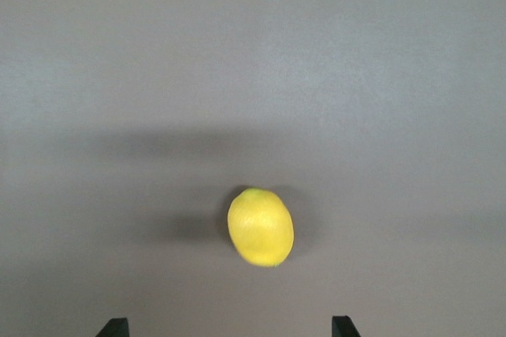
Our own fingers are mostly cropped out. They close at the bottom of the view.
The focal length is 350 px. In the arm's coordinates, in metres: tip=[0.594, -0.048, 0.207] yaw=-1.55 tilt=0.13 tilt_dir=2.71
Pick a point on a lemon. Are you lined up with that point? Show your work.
Lemon: pixel (261, 226)
Spot straight below the gripper: (249, 223)
Gap right in the picture ≈ 0.010 m
Gap up in the picture ≈ -0.002 m
Picture right, in the arm's axes = (cos(yaw), sin(yaw)) = (cos(-1.55), sin(-1.55)) = (0.021, -1.000)
Picture up, in the arm's axes = (-sin(yaw), cos(yaw)) = (1.000, 0.021)
Move = gap right · picture right + gap up · picture up = 0.010 · (0.021, -1.000) + (-0.002) · (1.000, 0.021) = (-0.002, -0.010) m
Goal = tip + move = (0.594, -0.048) + (-0.002, -0.010) = (0.592, -0.058) m
Length of the move = √((-0.002)² + (-0.010)²) = 0.010 m
Lined up (within 0.02 m)? 0.010 < 0.02, so yes
